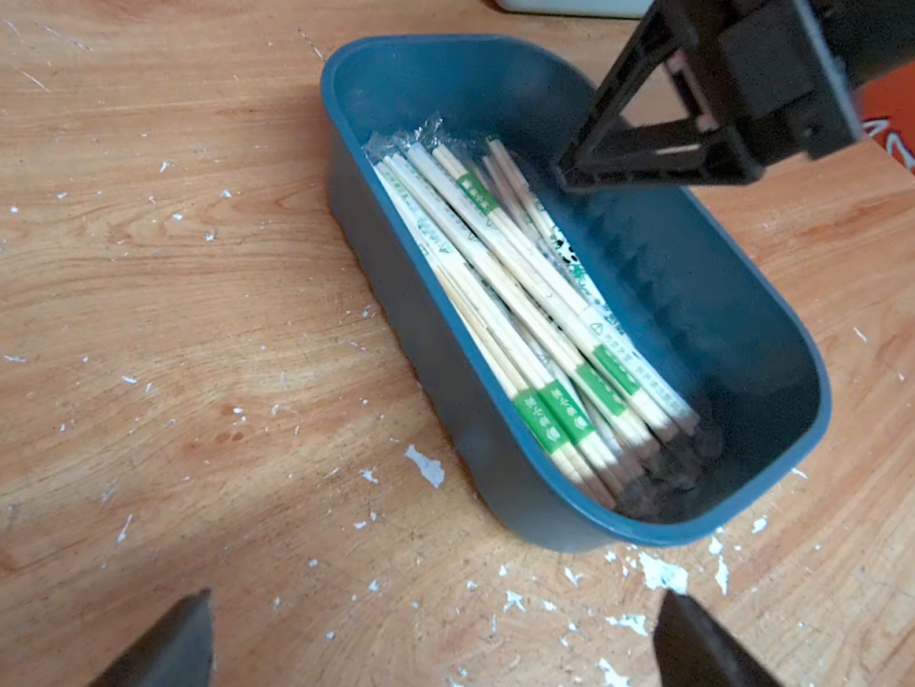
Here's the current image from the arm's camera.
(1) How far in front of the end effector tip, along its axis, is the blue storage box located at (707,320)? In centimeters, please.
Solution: That'd be 18.1 centimeters.
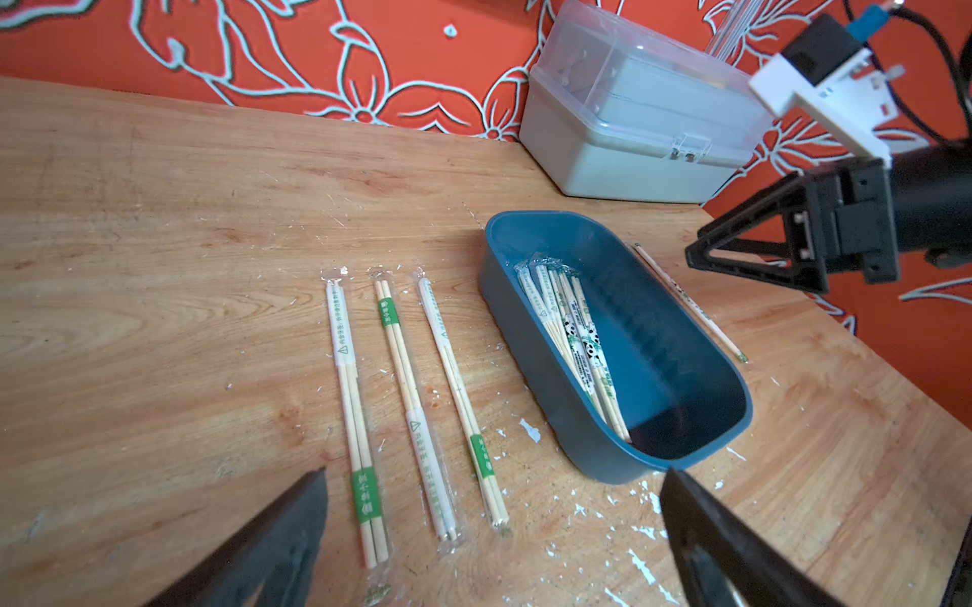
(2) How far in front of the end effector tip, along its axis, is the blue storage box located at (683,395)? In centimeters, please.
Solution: That'd be 17.9 centimeters.
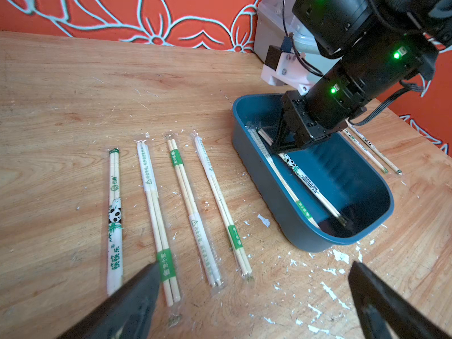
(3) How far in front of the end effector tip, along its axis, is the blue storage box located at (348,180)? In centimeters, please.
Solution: That'd be 19.9 centimeters.
